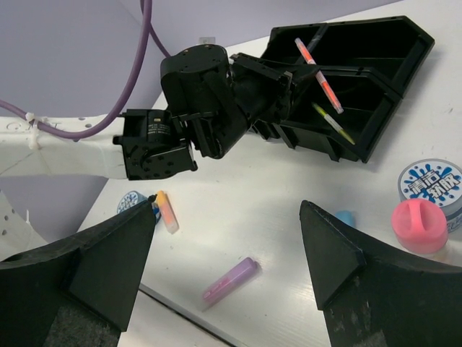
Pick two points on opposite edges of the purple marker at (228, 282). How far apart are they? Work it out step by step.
Actual span ≈ 10.4 cm
Endpoints: (204, 301), (255, 262)
Apparent span = √((255 − 204)² + (301 − 262)²) = 64 px
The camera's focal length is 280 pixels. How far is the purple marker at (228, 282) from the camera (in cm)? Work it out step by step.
Depth = focal length × actual span ÷ apparent span = 280 × 10.4 ÷ 64 = 45.5 cm
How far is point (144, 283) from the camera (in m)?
0.548
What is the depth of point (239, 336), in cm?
39.7
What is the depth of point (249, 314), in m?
0.405
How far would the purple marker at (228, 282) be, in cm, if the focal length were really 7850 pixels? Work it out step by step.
Depth = focal length × actual span ÷ apparent span = 7850 × 10.4 ÷ 64 = 1275.6 cm
